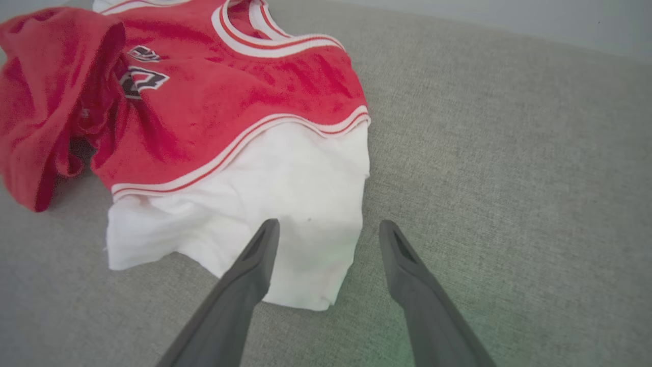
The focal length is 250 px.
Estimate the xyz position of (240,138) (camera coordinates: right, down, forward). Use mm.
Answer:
(-50, -25, 146)

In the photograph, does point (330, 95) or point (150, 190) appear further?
point (330, 95)

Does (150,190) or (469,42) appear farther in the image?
(469,42)

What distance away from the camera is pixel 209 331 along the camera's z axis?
0.199 ft

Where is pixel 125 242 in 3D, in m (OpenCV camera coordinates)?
(-0.096, 0.029, 0.117)

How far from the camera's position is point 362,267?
0.419 feet

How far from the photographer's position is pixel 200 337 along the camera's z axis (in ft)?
0.192

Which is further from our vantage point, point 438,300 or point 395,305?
point 395,305

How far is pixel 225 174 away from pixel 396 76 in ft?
0.456

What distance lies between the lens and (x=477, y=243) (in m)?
0.127

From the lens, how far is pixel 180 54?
21.6 cm

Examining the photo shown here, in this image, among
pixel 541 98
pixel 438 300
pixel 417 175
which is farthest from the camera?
pixel 541 98

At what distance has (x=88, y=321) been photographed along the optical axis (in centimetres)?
13.6

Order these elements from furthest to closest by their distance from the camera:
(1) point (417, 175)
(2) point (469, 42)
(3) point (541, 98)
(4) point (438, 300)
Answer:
(2) point (469, 42) → (3) point (541, 98) → (1) point (417, 175) → (4) point (438, 300)

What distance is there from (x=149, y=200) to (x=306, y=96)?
0.112m

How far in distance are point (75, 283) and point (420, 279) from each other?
0.647 feet

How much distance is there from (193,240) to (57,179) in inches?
5.52

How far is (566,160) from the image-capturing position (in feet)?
0.473

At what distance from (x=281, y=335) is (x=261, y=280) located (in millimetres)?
56

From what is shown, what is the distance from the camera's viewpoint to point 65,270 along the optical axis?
0.150 m

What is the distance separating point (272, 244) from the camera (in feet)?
0.312

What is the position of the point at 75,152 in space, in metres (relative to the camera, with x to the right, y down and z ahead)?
(-0.187, -0.022, 0.181)

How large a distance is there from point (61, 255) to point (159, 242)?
94 millimetres
